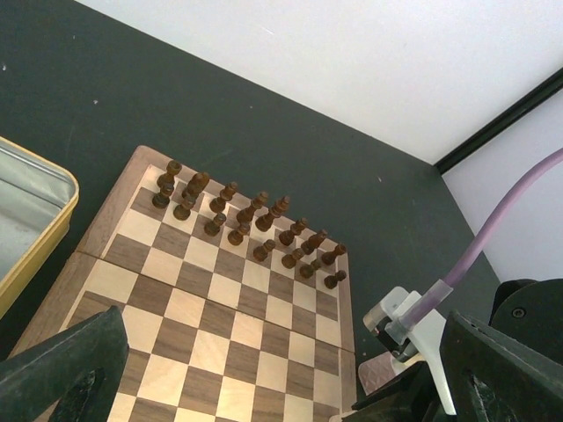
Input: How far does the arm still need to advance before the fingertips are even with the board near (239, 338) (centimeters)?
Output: 15.4 centimeters ahead.
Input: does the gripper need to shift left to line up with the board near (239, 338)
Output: yep
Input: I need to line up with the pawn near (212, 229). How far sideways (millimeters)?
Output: 74 millimeters left, approximately.
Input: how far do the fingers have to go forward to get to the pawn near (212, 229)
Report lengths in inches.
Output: 9.1 inches from the fingertips.
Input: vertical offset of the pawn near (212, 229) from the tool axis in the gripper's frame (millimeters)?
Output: Shift 91 millimeters down.
